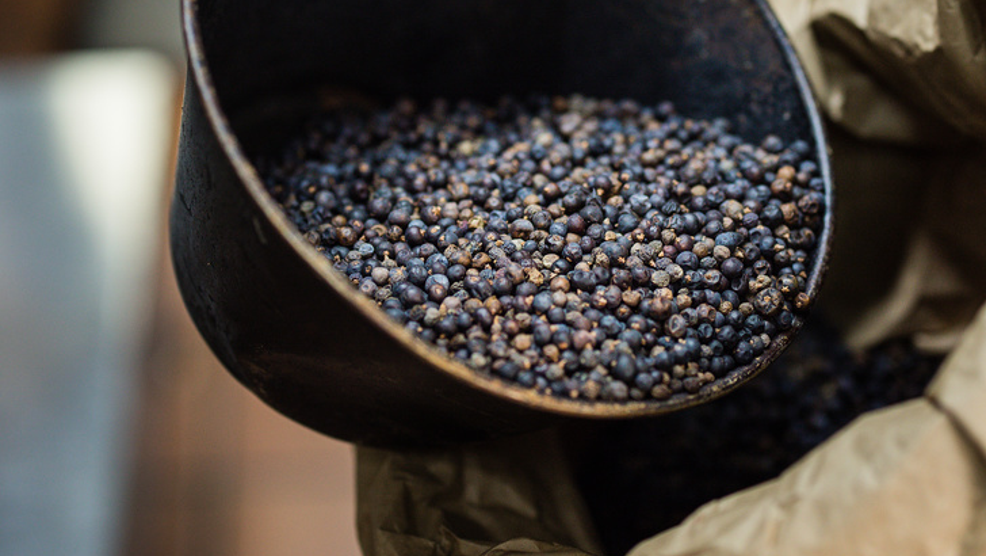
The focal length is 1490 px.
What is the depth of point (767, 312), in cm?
45.1
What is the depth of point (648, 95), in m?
0.552
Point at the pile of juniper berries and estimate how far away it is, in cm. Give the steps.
Position in the image: (562, 233)
Edge pixels: (271, 186), (805, 275)
Size in the image = sqrt((805 - 271)^2 + (275 - 186)^2) = 541 px
Actual size: about 16.8 cm
Depth = focal length * actual size / size in the image = 1490 * 16.8 / 541 = 46.3 cm
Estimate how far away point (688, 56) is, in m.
0.532
